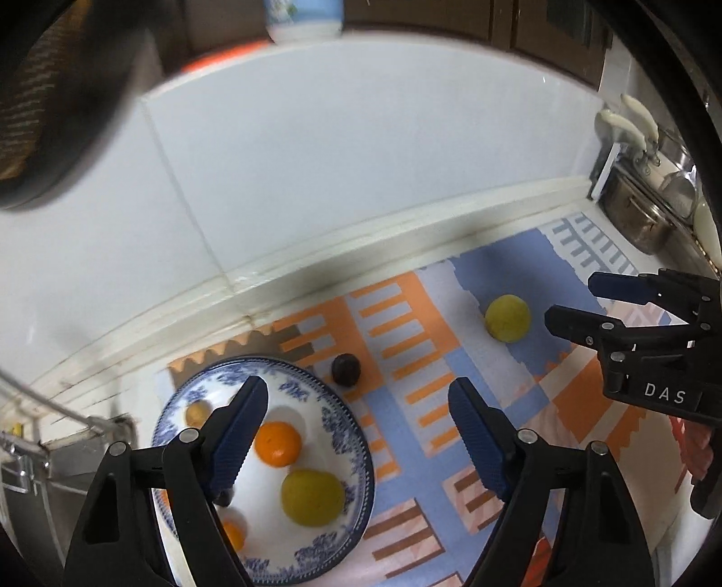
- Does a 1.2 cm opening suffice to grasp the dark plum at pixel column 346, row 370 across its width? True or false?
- False.
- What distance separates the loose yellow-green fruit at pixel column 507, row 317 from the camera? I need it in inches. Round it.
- Approx. 9 in.
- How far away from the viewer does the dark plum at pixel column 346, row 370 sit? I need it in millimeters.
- Approx. 234 mm.
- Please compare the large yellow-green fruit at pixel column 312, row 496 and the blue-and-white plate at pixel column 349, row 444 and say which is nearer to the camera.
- The large yellow-green fruit.
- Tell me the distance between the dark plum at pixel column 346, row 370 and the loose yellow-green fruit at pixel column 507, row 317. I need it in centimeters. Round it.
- Approx. 16 cm.
